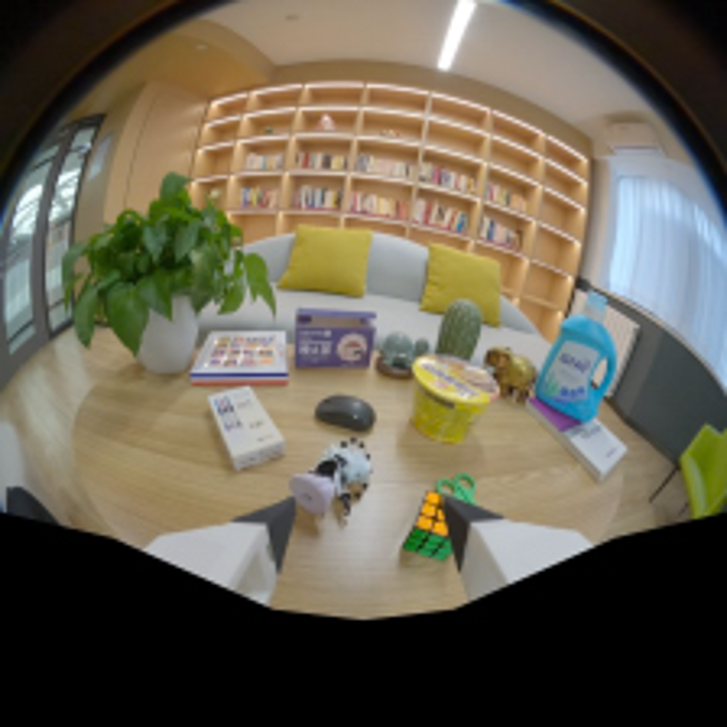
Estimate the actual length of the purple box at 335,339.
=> 15.2 cm
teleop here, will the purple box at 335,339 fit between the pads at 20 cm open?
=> yep
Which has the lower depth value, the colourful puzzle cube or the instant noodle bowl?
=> the colourful puzzle cube
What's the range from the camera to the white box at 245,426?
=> 36.3 cm
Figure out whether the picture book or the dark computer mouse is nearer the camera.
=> the dark computer mouse
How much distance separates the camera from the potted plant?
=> 34.5 cm
